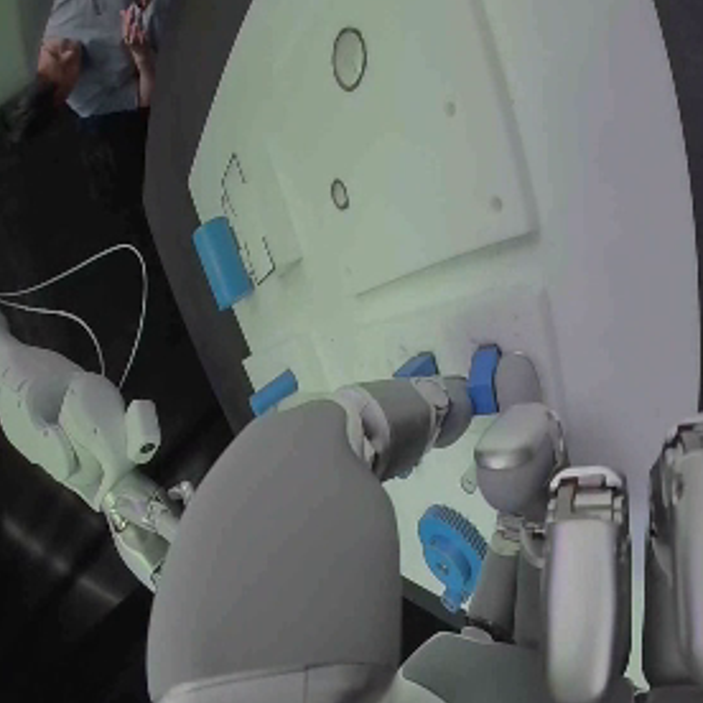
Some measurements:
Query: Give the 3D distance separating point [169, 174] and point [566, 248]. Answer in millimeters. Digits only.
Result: 468
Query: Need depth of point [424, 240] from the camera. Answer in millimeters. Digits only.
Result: 140
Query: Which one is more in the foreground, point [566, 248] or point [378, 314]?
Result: point [566, 248]
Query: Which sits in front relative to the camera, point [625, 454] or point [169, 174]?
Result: point [625, 454]
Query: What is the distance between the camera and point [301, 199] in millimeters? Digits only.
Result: 203
